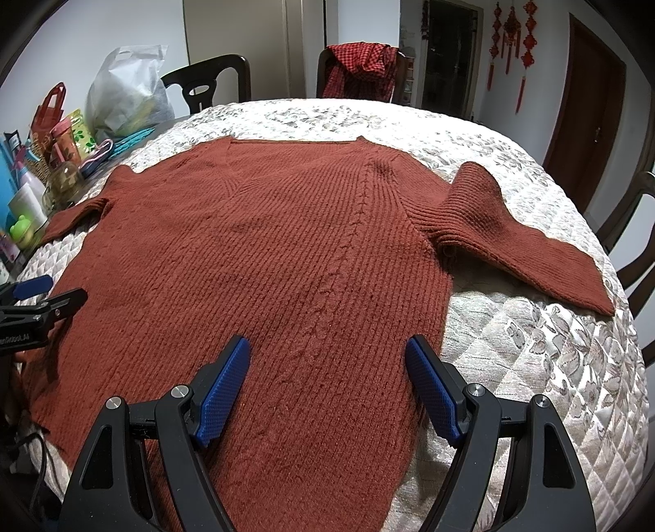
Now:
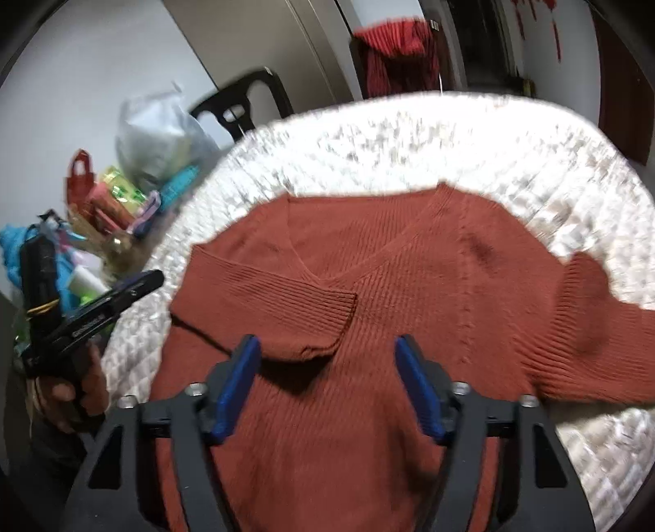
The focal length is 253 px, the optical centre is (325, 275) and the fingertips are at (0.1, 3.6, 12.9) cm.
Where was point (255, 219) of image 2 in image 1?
[199, 150]
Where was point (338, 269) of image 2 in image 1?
[261, 174]
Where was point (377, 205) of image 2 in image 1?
[303, 146]
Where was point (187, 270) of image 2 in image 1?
[128, 181]
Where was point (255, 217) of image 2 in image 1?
[199, 149]
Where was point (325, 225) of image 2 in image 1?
[257, 154]
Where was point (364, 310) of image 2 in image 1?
[277, 193]
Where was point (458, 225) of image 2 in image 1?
[366, 158]
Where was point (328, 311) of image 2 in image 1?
[247, 193]
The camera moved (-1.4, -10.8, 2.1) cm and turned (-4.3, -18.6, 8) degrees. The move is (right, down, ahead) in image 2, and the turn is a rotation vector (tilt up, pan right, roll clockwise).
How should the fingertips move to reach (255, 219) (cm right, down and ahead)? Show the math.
In image 1: (199, 150)
Lens distortion: too large to triangulate
Depth by eye ≈ 29.6 cm
Right of the camera ≈ -8.6 cm
Down from the camera ≈ -6.9 cm
From the fingertips = (right, down, depth) − fingertips = (-8.6, -6.9, 29.6) − (0.1, 3.6, 12.9) = (-8.7, -10.5, 16.7) cm
Would the fingertips close on that exact spot? no
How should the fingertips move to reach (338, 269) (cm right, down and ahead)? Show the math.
In image 1: (261, 174)
Lens distortion: too large to triangulate
Depth by eye ≈ 21.3 cm
Right of the camera = (x − centre x) × depth ÷ focal length = (338 − 325) × 21.3 ÷ 253 = 1.1 cm
Down from the camera = (y − centre y) × depth ÷ focal length = (269 − 275) × 21.3 ÷ 253 = -0.5 cm
From the fingertips = (right, down, depth) − fingertips = (1.1, -0.5, 21.3) − (0.1, 3.6, 12.9) = (1.0, -4.1, 8.4) cm
Would the fingertips close on that exact spot? no
